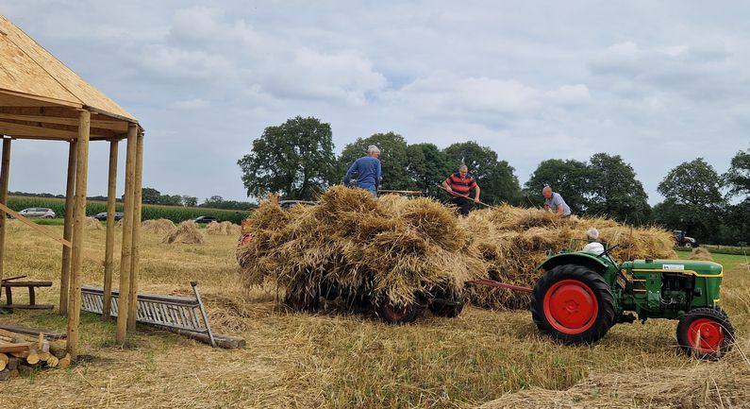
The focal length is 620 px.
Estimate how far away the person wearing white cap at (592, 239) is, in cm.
750.0
